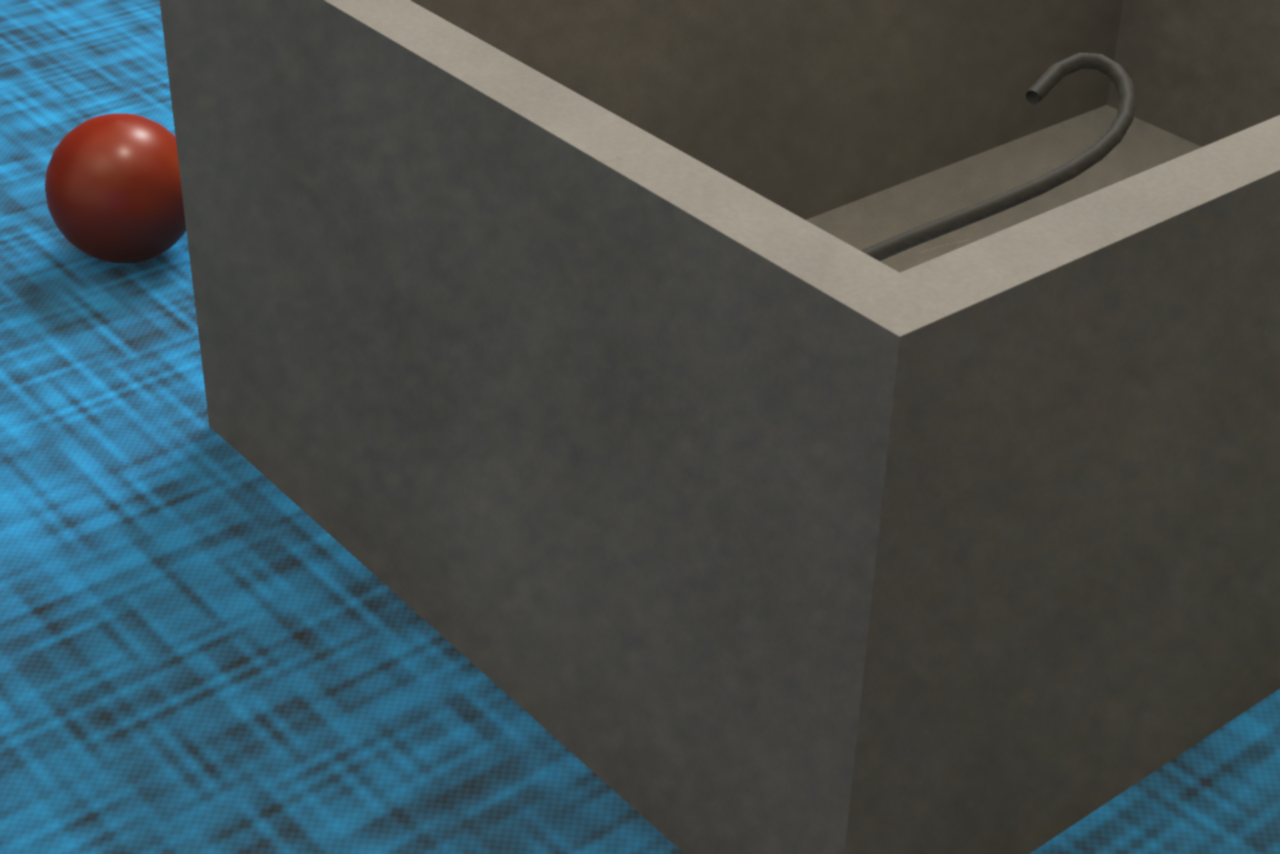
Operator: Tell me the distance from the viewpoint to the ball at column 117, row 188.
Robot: 49 cm
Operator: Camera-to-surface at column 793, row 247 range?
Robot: 27 cm
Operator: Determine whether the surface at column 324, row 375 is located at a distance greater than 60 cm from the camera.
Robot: No
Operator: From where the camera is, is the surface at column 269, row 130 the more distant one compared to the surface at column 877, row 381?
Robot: Yes
